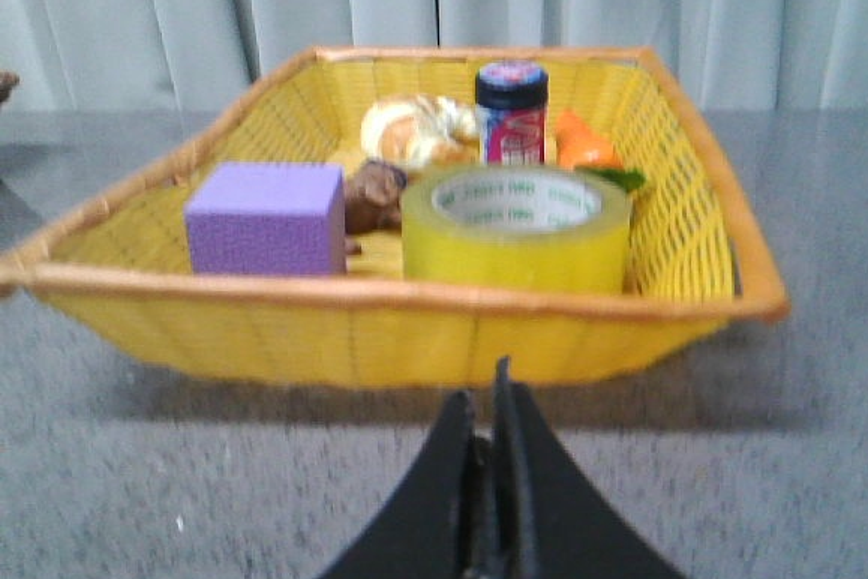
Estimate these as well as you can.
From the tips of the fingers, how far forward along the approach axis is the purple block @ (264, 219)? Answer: 213 millimeters
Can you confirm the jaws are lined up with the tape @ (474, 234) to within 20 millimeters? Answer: no
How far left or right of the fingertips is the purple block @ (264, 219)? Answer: left by 98 millimeters
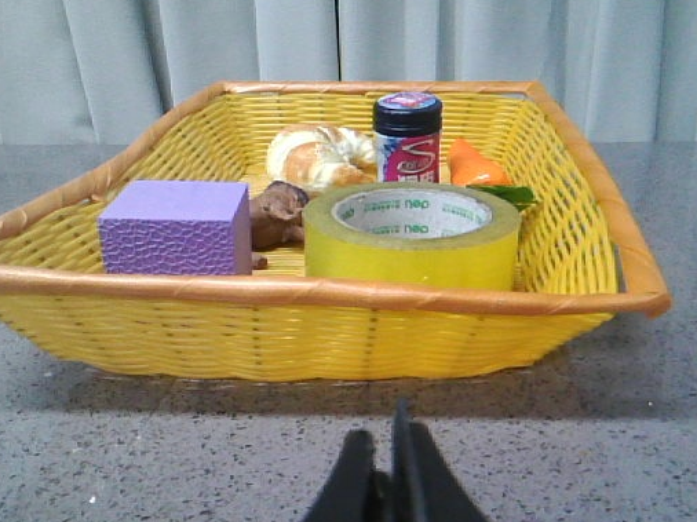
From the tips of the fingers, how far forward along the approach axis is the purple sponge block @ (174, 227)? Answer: 210 millimeters
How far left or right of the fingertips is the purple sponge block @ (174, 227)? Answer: left by 99 millimeters
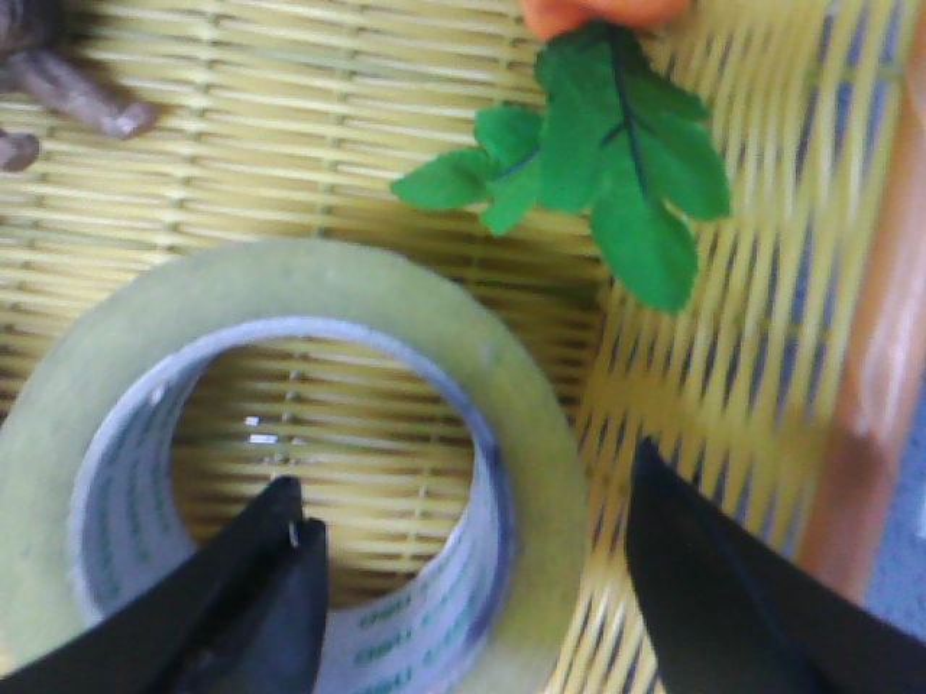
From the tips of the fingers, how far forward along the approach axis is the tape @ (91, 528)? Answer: 16 millimeters
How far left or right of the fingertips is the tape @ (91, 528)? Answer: left by 73 millimeters
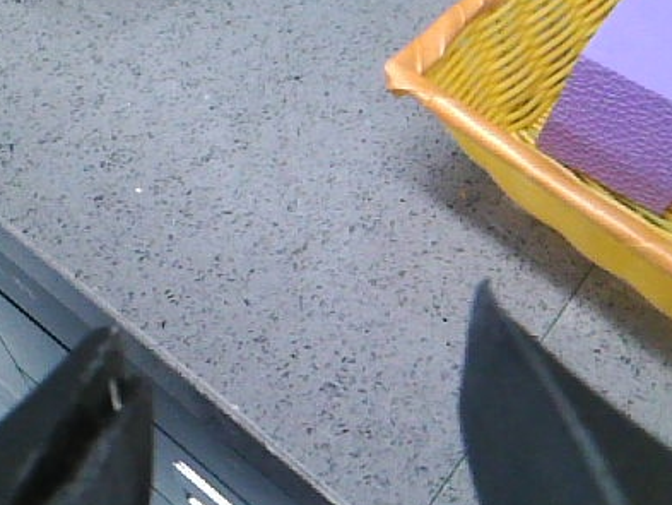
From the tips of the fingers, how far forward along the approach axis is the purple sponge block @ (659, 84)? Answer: 211 millimeters
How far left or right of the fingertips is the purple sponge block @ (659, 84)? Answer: right by 137 millimeters
